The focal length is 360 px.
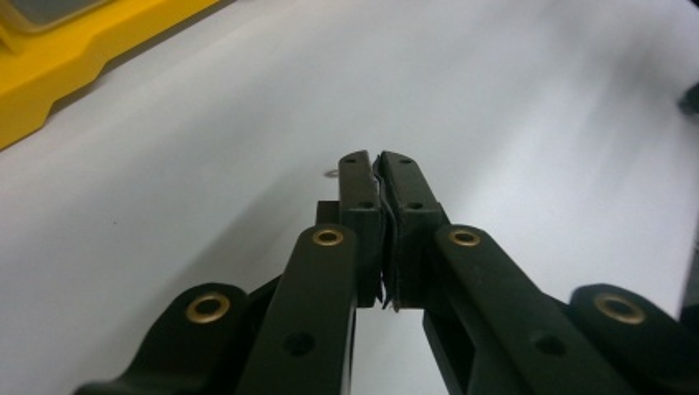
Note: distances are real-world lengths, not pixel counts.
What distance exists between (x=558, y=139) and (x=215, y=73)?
192 millimetres

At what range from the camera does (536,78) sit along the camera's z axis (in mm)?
225

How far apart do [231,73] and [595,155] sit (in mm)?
211

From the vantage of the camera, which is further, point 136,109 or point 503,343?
point 136,109

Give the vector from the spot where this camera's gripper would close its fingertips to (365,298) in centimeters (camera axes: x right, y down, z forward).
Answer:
(-0.1, 3.0, -1.9)

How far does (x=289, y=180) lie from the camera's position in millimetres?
159

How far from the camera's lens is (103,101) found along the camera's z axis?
5.88 inches

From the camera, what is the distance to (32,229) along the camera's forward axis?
0.415 ft

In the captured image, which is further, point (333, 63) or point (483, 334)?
point (333, 63)

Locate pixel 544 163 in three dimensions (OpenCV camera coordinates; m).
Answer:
(0.110, -0.019, 0.200)

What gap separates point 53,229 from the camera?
0.128m

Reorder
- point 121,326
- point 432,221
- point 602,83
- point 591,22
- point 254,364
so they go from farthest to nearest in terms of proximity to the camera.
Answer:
point 591,22 > point 602,83 > point 121,326 > point 432,221 > point 254,364

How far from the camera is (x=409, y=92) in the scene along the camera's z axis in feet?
0.637

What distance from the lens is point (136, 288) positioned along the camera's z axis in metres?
0.128

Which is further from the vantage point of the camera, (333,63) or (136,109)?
(333,63)

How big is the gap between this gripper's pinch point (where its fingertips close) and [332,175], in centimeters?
5.9

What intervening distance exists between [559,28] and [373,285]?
255mm

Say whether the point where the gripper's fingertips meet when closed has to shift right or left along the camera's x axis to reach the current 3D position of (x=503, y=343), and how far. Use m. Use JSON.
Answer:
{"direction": "right", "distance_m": 0.018}

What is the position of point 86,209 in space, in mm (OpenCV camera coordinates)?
(-99, 5, 133)

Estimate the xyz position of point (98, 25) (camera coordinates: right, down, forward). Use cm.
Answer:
(-9.5, -6.5, 13.4)

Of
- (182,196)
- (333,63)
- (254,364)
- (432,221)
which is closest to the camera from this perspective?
(254,364)

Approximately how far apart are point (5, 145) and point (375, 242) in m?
0.146

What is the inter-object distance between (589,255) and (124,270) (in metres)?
0.214

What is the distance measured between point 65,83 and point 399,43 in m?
0.161

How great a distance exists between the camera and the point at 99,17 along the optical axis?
0.135 meters

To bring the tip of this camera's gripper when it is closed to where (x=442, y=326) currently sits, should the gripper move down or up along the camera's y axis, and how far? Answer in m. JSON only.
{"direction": "down", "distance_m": 0.033}

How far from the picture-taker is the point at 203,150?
0.153 meters
